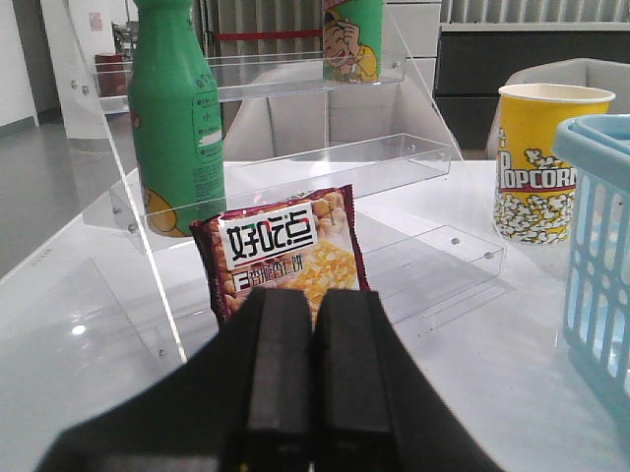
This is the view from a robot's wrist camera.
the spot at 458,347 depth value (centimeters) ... 41
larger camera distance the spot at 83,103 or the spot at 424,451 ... spot at 83,103
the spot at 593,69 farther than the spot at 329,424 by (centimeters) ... 100
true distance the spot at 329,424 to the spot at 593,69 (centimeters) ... 122
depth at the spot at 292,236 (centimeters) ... 38
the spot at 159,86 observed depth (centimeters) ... 34
